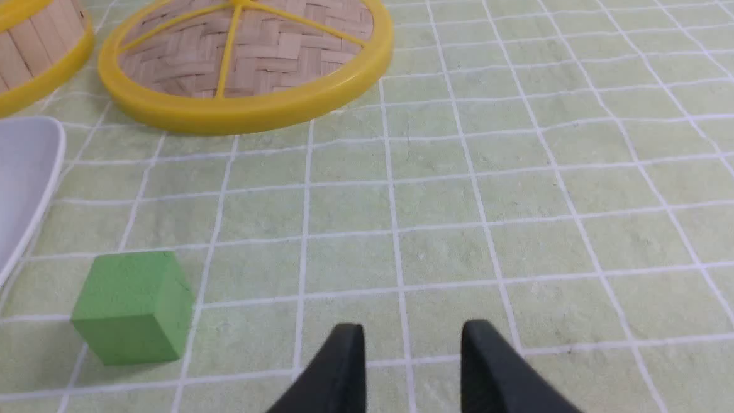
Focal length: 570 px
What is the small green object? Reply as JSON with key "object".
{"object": "block"}
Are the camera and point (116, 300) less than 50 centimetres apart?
Yes
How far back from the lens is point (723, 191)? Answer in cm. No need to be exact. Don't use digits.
Twenty-nine centimetres
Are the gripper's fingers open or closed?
Open
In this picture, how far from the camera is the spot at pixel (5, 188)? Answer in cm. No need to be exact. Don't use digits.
Thirty-one centimetres
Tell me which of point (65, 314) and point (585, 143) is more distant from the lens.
Point (585, 143)
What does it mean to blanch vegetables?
Boil briefly, then cool in ice water
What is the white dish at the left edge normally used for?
It is normally used for holding or serving food.
